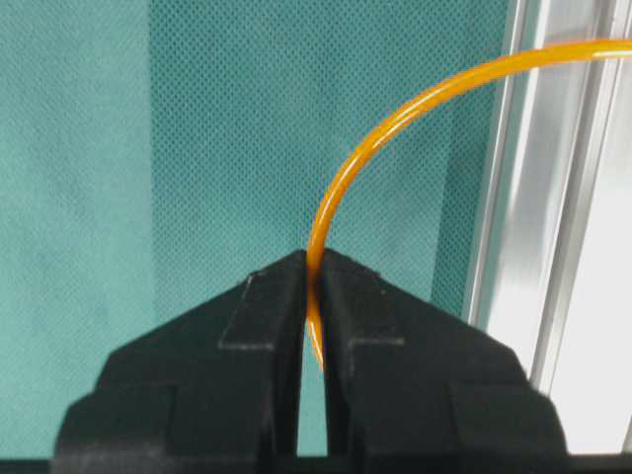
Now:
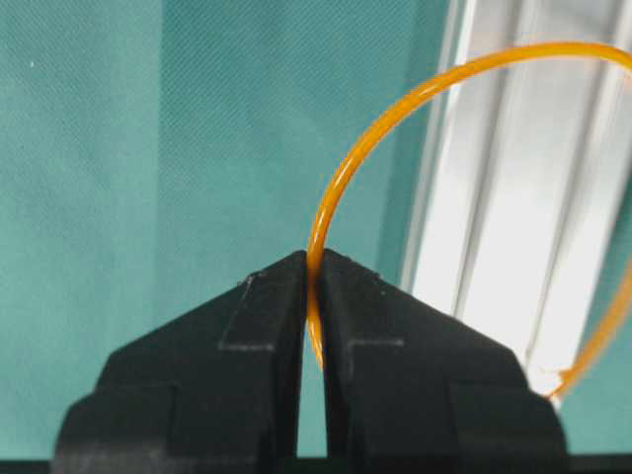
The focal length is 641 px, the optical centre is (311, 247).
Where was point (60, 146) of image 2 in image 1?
[35, 179]
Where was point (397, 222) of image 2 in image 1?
[450, 260]
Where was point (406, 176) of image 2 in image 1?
[461, 202]
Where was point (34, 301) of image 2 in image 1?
[14, 362]
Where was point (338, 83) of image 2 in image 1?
[372, 89]
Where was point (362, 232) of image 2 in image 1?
[407, 273]
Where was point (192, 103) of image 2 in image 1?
[190, 120]
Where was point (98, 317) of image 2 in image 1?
[90, 379]
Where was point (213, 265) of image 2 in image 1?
hidden
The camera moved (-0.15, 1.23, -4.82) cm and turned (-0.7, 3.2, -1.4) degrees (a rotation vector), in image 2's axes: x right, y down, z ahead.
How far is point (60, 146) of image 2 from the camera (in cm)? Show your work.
Same point in image 1: (35, 179)
Lens distortion: small
With the camera's turn undone = (35, 179) rotated by (0.7, -3.2, 1.4) degrees = (-7, 162)
Shift in x = -7 - 60 = -67 px
Pixels from centre = -7 - 311 = -318 px
Depth = (focal length × move right - pixels from centre × move ahead) / shift = (641 × (-0.15) - (-318) × (-4.82)) / (-67) = (-96.15 - 1532.76) / (-67) = -1628.91 / (-67) = 24.3 cm
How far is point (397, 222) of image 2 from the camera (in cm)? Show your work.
Same point in image 1: (450, 260)
Lens distortion: small
With the camera's turn undone = (450, 260) rotated by (0.7, -3.2, 1.4) degrees = (413, 255)
Shift in y = 255 - 222 = 33 px
Pixels from centre = 255 - 247 = 8 px
Depth = (focal length × move down - pixels from centre × move ahead) / shift = (641 × 1.23 - 8 × (-4.82)) / 33 = (788.43 - (-38.56)) / 33 = 826.99 / 33 = 25.1 cm
